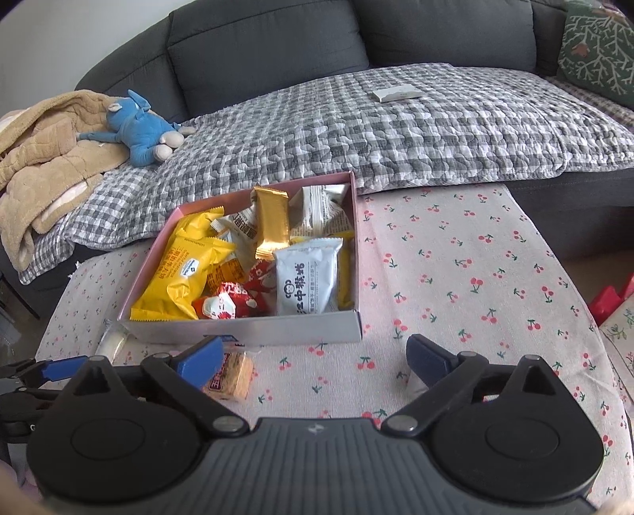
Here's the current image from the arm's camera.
A string stretched from the spot at pixel x=133, y=101 to the spot at pixel x=494, y=220 would measure 0.921 m.
The spot at pixel x=566, y=257 sits deeper in the scene than the spot at pixel x=226, y=399, by 0.258 m.
The depth of the spot at pixel x=494, y=220 is 0.290 m.
